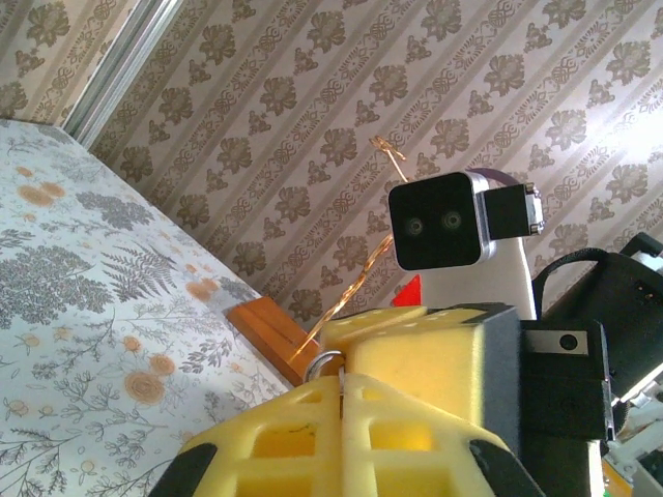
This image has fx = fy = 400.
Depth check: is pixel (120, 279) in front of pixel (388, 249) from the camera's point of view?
yes
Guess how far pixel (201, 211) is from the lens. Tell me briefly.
It's 0.772 m away.
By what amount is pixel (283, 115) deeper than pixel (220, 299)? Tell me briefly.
Roughly 0.106 m farther from the camera.
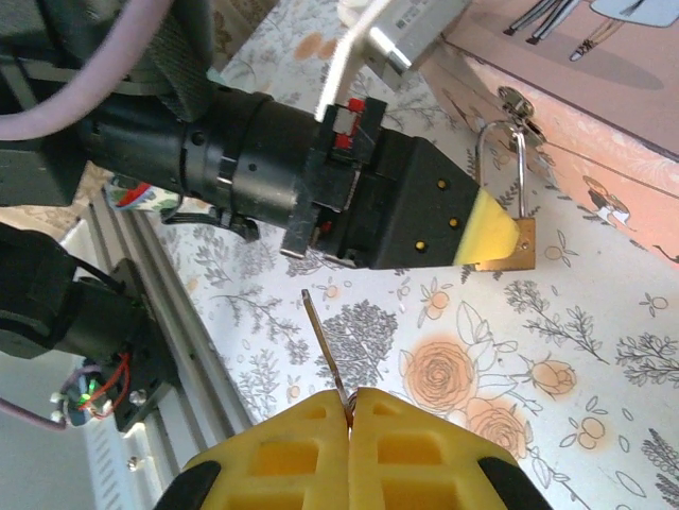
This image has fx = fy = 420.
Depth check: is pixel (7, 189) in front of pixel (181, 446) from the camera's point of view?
yes
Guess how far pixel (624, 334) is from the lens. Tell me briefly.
It's 0.189 m away.
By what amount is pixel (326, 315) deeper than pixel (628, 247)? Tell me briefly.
Roughly 0.086 m farther from the camera.
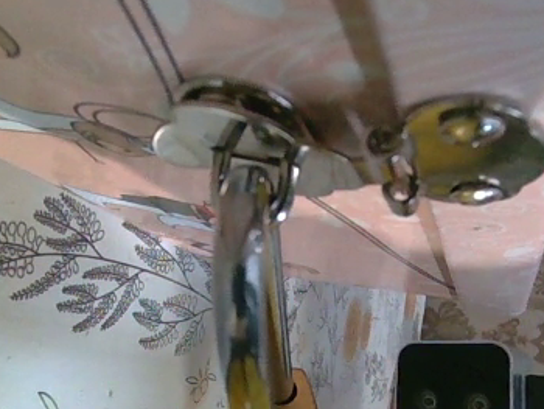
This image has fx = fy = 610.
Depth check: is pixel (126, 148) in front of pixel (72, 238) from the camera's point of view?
yes
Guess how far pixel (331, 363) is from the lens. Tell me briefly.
It's 0.316 m away.
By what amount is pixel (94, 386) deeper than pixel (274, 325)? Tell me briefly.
Roughly 0.057 m farther from the camera.
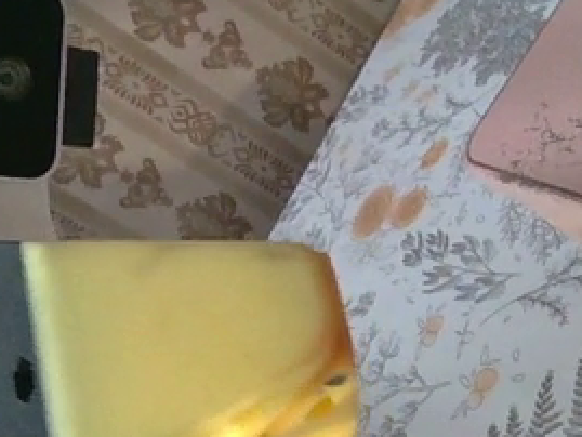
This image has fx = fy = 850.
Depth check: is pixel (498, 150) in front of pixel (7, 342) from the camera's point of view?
no
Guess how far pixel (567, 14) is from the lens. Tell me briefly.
It's 0.314 m away.
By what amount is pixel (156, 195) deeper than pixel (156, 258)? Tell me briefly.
Roughly 0.628 m farther from the camera.
